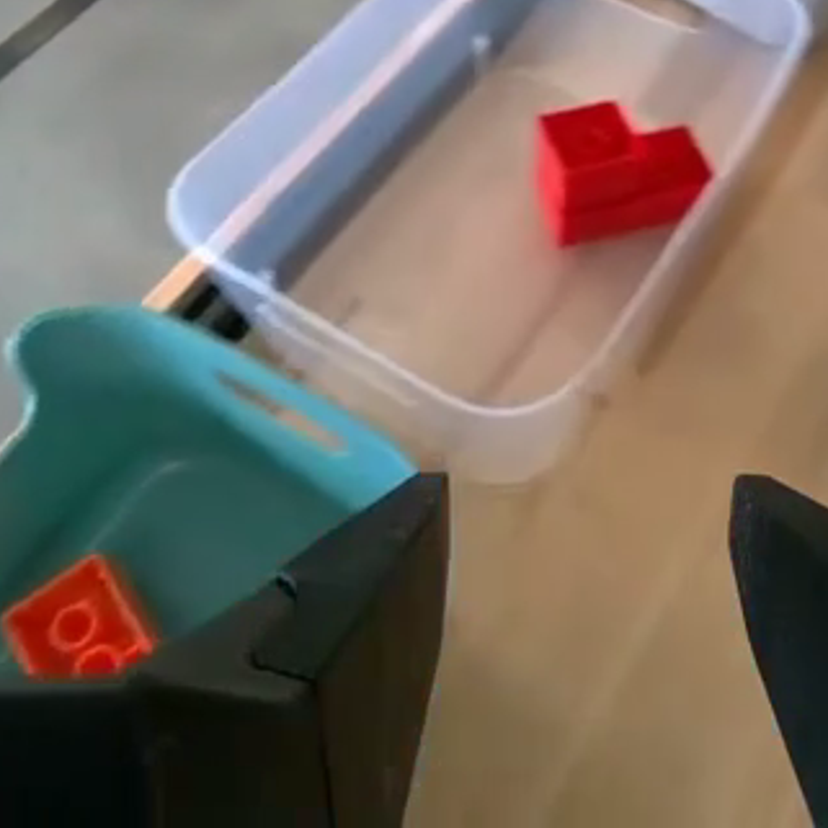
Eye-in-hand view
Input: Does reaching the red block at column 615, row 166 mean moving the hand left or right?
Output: right
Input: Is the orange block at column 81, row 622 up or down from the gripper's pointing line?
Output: down
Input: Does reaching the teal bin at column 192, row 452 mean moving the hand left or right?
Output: left
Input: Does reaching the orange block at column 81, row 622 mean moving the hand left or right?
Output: left
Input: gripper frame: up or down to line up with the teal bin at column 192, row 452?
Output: down
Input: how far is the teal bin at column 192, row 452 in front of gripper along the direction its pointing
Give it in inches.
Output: 6.3 inches
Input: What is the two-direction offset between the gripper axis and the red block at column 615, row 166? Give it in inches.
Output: right by 0.8 inches, up by 0.9 inches
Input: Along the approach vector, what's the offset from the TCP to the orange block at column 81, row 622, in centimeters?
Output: 11.2 centimeters
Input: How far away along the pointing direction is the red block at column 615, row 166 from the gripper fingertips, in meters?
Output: 0.204 meters
